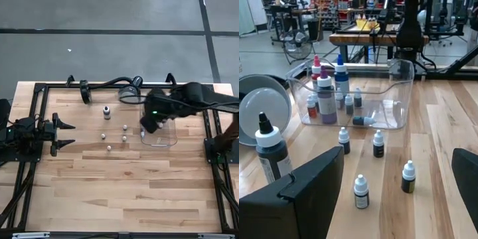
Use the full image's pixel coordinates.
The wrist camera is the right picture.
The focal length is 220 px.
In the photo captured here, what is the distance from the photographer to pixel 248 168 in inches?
14.31

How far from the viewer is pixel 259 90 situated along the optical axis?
394 mm

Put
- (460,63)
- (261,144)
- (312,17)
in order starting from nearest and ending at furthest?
(261,144) < (460,63) < (312,17)

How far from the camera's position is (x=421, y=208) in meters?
0.27

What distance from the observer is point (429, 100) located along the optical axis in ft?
1.84

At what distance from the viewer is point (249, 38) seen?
5.52 m

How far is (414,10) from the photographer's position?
1.986 feet

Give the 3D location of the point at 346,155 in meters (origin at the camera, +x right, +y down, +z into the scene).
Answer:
(-0.020, 0.062, 0.375)

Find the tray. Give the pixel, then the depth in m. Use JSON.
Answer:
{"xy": [394, 100], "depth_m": 0.396}

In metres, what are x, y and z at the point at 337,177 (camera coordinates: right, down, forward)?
(-0.009, 0.026, 0.097)

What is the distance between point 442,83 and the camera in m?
0.67

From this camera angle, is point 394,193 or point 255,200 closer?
point 255,200

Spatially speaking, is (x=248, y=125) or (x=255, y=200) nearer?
(x=255, y=200)

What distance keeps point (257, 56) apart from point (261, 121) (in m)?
5.09

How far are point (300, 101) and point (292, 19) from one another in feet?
16.05

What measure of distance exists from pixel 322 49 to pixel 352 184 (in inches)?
187.93

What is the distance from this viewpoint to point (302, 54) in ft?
15.47

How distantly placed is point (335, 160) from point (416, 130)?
0.36 metres
